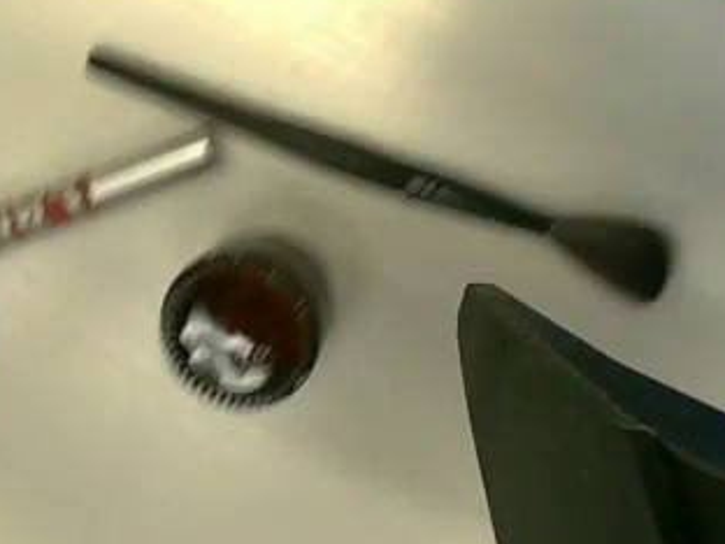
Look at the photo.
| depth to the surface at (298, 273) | 10.9 inches. |
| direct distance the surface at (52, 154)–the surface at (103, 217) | 1.0 inches. |
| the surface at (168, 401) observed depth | 11.5 inches. |
